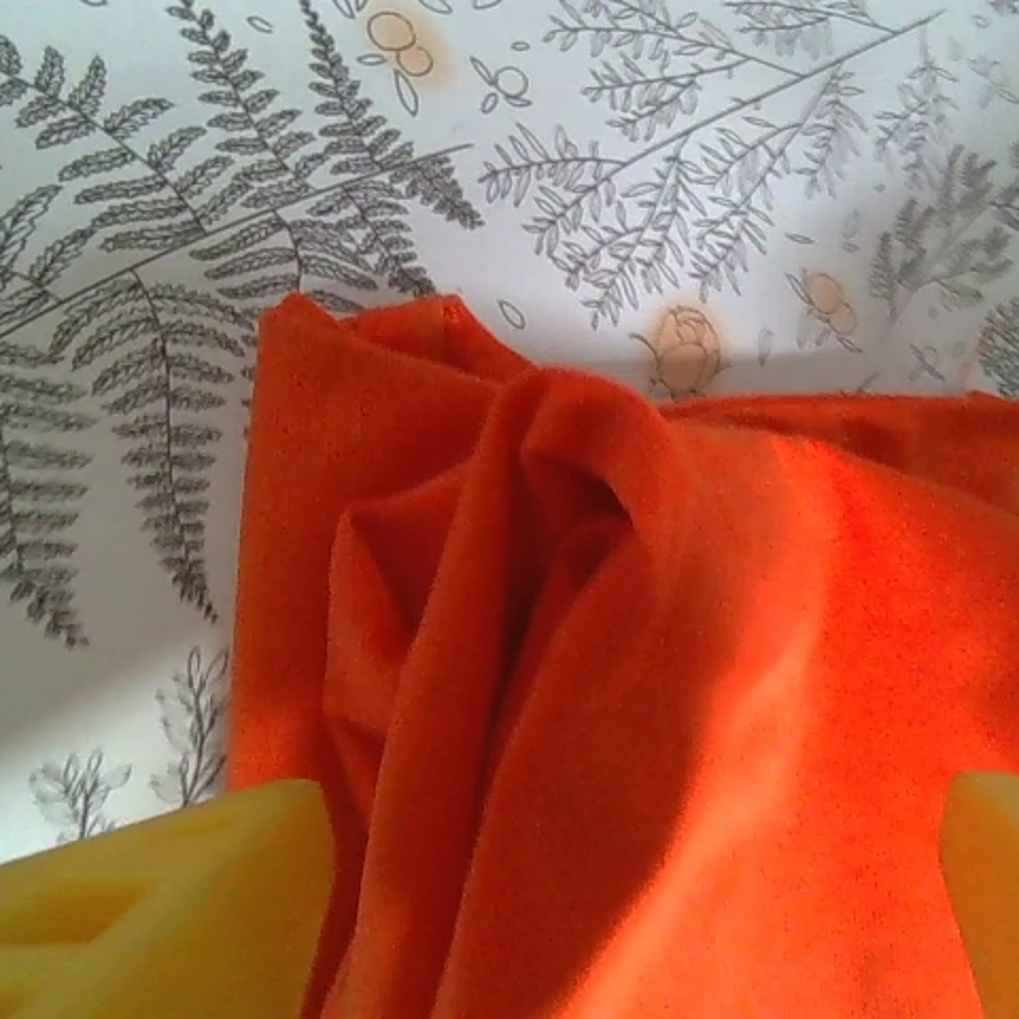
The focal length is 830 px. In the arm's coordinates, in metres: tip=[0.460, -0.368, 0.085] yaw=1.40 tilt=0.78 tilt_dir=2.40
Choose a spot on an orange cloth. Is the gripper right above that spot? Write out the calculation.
Orange cloth: pixel (489, 680)
Spot straight below the gripper: (474, 763)
Error right in the image: about -0.011 m
Error up in the image: about 0.015 m
Image right, in the arm's axes = (cos(yaw), sin(yaw)) = (cos(1.40), sin(1.40)) = (0.170, 0.985)
Image up, in the arm's axes = (-sin(yaw), cos(yaw)) = (-0.985, 0.170)
Move = error right * image right + error up * image up = -0.011 * (0.170, 0.985) + 0.015 * (-0.985, 0.170) = (-0.017, -0.008) m
New position = tip + move = (0.460, -0.368) + (-0.017, -0.008) = (0.443, -0.376) m
Length of the move = sqrt((-0.017)^2 + (-0.008)^2) = 0.019 m
Lined up (within 0.02 m)? 0.019 < 0.02, so yes
